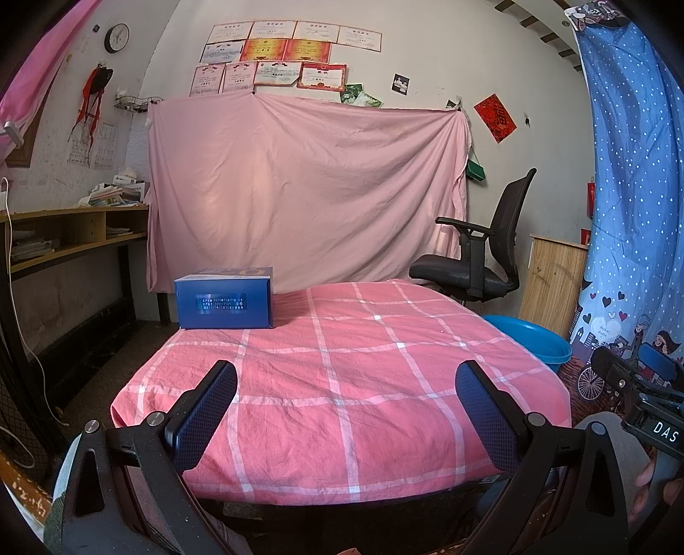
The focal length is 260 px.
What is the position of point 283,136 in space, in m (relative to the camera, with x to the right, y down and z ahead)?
(-0.315, -0.796, 1.185)

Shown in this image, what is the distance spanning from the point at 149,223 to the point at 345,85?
129.2cm

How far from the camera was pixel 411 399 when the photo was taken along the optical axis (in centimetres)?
24.4

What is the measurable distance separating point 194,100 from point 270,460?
1632 mm

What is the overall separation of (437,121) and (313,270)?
118.3 centimetres

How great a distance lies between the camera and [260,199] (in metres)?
1.246

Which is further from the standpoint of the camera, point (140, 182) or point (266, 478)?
point (140, 182)

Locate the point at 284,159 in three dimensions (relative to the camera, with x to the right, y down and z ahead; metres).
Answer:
(-0.305, -0.671, 1.218)

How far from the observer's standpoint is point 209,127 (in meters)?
1.066

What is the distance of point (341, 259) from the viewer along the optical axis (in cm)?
139.7

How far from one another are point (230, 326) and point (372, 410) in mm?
229

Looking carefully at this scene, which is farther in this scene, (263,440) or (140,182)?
(140,182)

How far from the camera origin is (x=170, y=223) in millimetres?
1121

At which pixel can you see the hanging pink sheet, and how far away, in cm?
[299,192], 128.1 cm

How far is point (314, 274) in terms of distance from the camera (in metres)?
1.396

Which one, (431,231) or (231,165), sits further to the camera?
(431,231)

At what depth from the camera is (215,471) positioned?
0.538 feet

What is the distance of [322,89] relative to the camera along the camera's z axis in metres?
1.155
